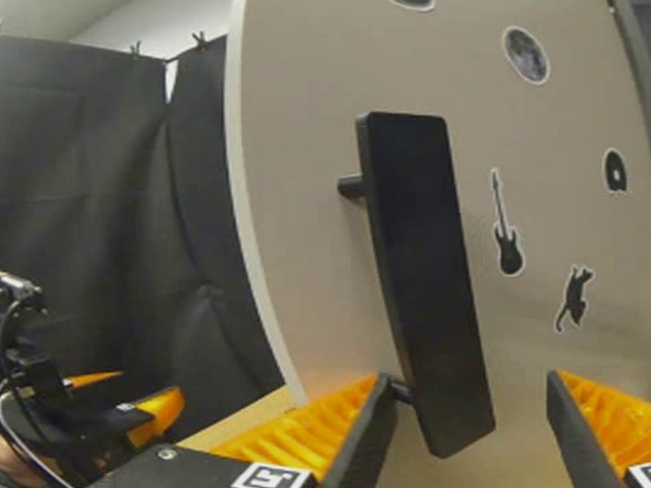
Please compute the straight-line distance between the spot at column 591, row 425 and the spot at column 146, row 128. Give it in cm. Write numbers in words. One hundred fourteen centimetres.
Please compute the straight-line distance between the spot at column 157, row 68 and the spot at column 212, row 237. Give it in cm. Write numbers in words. Fifty-four centimetres.
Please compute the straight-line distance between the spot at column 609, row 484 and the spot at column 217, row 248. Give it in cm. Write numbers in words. One hundred six centimetres.
